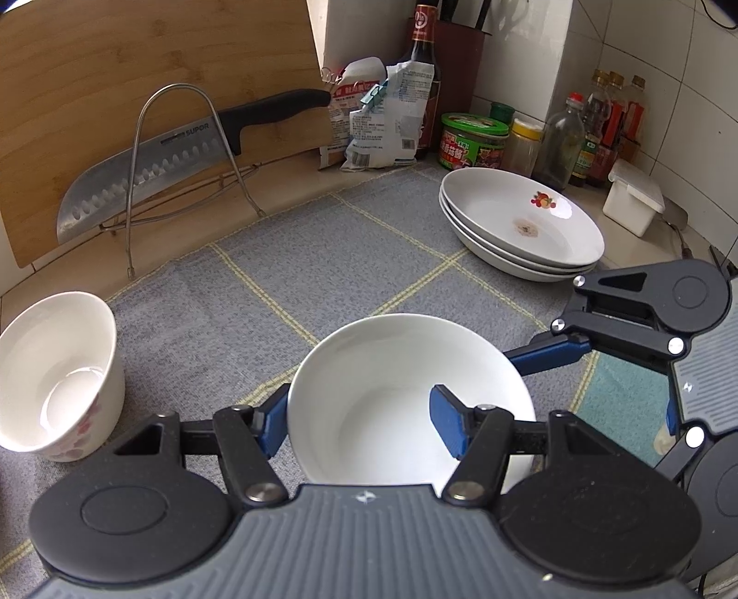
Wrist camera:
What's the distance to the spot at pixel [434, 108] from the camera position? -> Estimated at 42.9 cm.
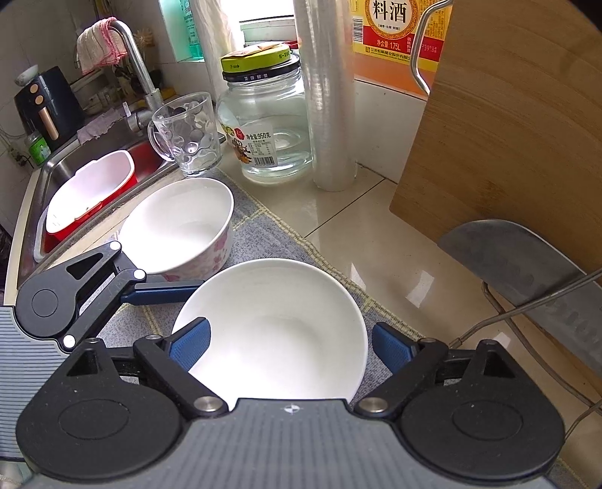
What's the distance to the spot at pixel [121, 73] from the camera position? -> Estimated at 70.5 cm.
